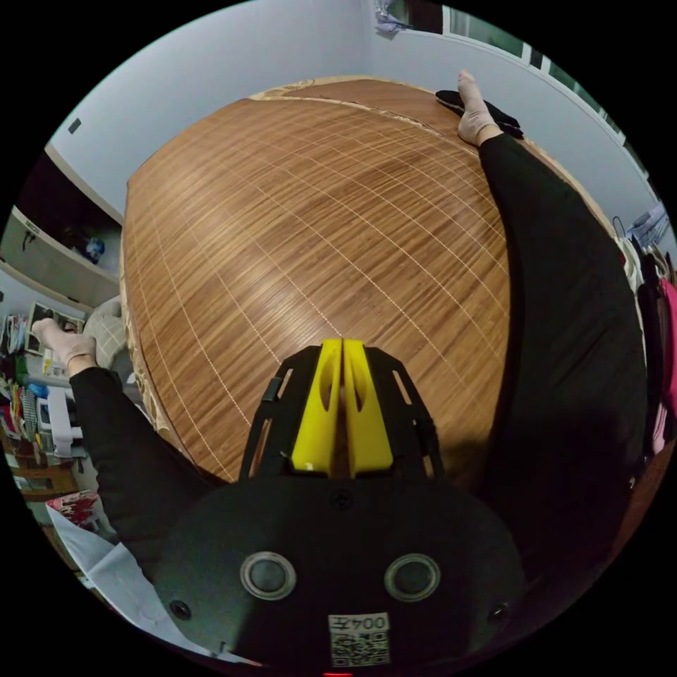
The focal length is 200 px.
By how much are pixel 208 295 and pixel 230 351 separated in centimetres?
11.0

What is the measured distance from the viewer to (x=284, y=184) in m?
0.33

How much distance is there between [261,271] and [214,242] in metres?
0.14

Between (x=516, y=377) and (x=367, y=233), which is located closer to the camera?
(x=516, y=377)

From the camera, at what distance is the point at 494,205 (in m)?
0.30

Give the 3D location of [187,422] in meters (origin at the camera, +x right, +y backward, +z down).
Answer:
(-0.233, -0.239, 0.119)

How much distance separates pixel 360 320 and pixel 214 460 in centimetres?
29.2

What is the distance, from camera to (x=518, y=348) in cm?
22.1

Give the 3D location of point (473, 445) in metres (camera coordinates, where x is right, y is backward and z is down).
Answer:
(0.192, -0.225, 0.145)

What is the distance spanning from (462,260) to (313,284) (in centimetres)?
24.5

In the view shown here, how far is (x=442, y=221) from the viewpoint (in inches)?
11.40

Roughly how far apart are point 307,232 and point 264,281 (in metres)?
0.11

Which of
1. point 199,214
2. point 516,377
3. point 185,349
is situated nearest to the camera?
point 516,377

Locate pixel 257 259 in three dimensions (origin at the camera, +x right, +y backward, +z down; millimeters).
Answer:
(-132, -288, -137)

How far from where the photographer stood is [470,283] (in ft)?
0.87

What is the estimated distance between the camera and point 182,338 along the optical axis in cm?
26.6

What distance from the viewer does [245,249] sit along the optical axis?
0.966 feet

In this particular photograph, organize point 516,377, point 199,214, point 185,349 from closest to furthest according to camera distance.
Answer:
point 516,377, point 185,349, point 199,214

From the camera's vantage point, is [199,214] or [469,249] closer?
[469,249]

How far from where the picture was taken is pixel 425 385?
9.46 inches

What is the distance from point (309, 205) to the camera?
308mm

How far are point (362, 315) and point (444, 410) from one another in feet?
0.56

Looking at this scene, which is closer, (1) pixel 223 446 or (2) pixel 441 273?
(1) pixel 223 446
